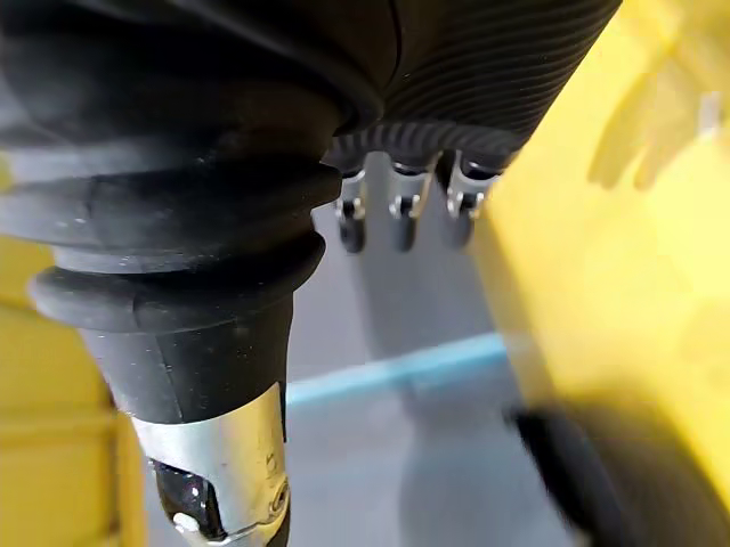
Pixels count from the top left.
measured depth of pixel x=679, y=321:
17.3cm
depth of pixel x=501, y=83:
8.4cm
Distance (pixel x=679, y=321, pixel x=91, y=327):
23.8cm
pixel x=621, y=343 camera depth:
20.8cm
